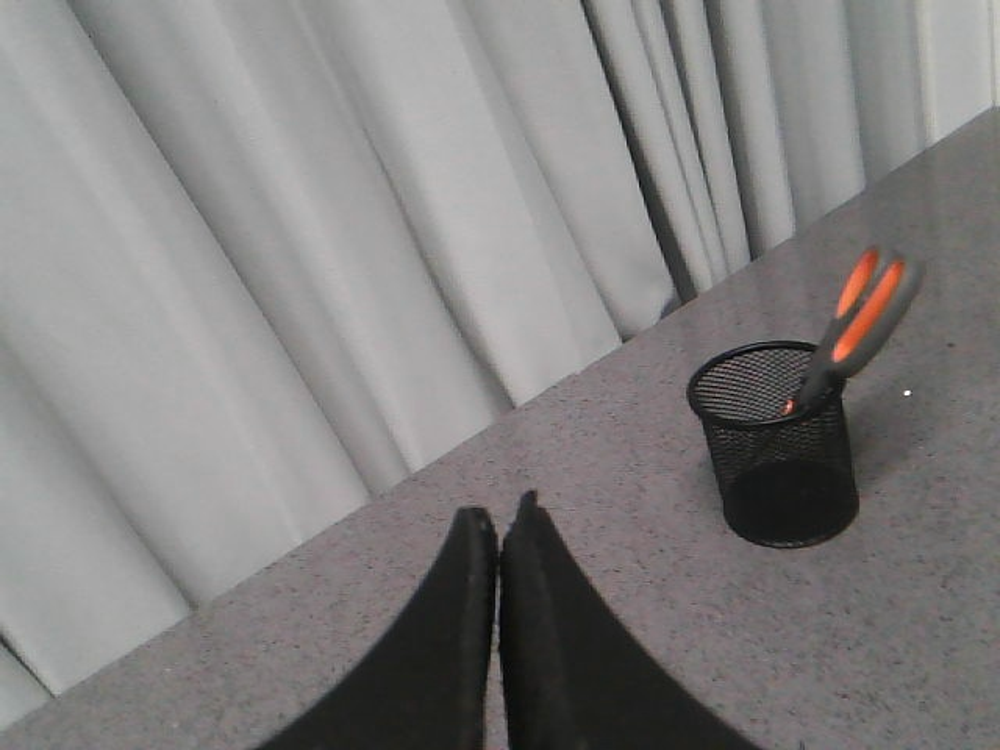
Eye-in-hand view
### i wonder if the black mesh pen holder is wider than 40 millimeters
yes

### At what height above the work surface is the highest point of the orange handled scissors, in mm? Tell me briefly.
Its top is 156 millimeters up.

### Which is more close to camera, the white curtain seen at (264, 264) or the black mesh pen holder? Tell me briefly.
Looks like the black mesh pen holder.

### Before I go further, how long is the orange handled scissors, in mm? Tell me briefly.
Maybe 85 millimeters.

